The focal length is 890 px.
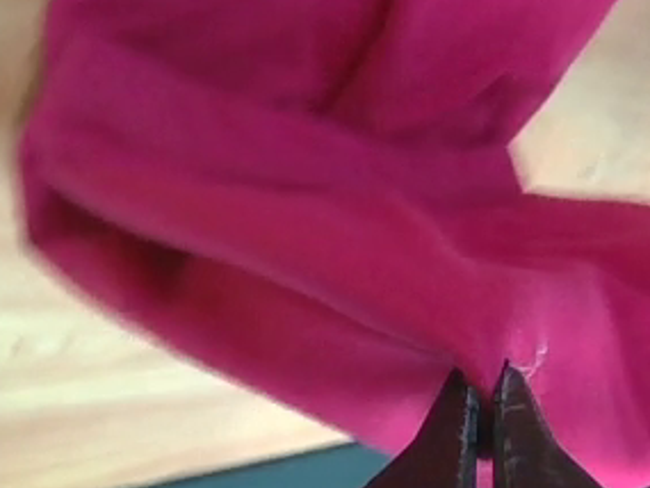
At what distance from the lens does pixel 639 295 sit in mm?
236

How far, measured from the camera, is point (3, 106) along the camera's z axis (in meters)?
0.250

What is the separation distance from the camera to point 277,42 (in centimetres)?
27.2

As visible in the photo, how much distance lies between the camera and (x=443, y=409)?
0.119 meters

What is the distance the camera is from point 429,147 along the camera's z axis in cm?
32.3

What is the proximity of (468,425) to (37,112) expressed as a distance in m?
0.171

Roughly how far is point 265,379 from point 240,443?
0.212 metres

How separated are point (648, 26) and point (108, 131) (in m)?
0.261

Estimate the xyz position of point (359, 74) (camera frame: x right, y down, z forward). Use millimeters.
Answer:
(12, -55, 294)

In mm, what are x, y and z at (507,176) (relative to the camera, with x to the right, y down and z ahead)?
(72, -26, 344)

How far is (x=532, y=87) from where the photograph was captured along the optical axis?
0.343m

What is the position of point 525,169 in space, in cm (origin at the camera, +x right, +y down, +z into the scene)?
(9.3, -3.4, 40.5)

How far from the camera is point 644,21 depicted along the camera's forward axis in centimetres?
38.5

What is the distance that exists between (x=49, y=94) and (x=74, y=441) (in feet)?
0.500

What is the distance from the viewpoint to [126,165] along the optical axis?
23.7cm

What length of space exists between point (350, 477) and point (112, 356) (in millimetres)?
197

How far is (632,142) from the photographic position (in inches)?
17.53
